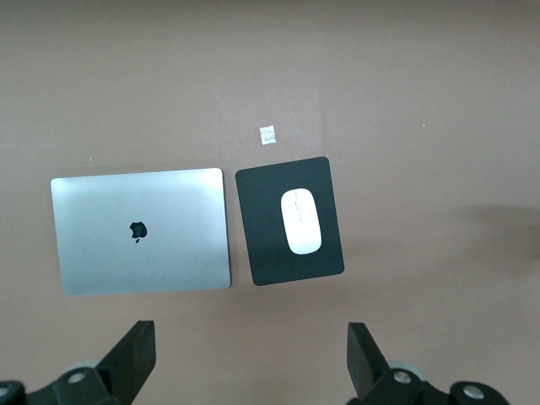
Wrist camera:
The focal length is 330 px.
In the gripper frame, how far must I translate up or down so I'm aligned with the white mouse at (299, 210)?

up by 0.8in

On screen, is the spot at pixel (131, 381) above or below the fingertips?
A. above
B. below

B. below

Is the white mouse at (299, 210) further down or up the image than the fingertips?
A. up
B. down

A. up

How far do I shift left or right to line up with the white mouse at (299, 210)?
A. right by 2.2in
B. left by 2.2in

A. right by 2.2in

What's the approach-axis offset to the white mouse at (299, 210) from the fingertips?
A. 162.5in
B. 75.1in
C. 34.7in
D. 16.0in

D. 16.0in

